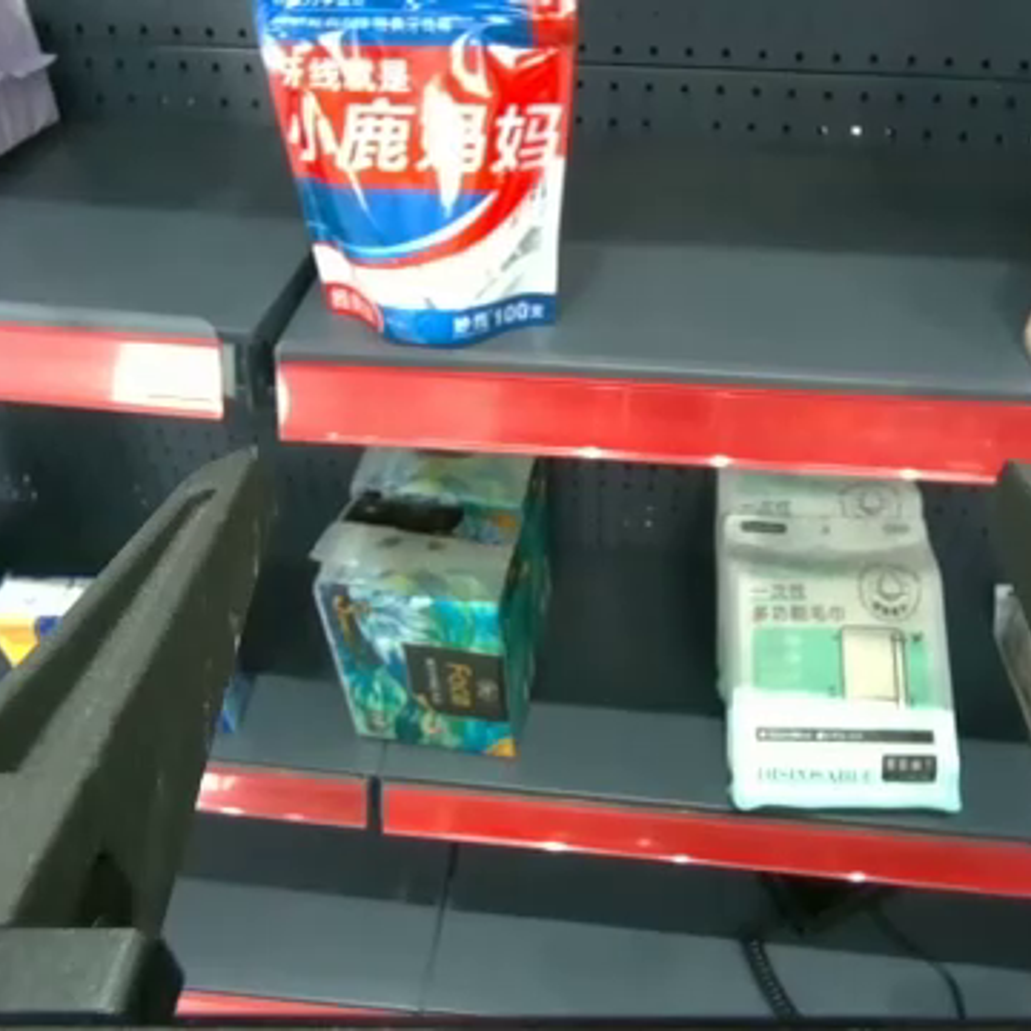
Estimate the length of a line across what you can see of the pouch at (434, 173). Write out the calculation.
Real span: about 14.1 cm
Edge pixels: (293, 173), (562, 173)
Span in pixels = 562 - 293 = 269 px
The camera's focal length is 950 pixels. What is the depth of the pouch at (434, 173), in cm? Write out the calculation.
Depth = focal length * real span / span in pixels = 950 * 14.1 / 269 = 49.8 cm
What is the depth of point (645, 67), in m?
0.674
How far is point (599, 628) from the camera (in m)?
0.899
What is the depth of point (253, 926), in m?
1.074
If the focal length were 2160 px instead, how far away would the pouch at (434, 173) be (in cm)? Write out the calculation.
Depth = focal length * real span / span in pixels = 2160 * 14.1 / 269 = 113.2 cm
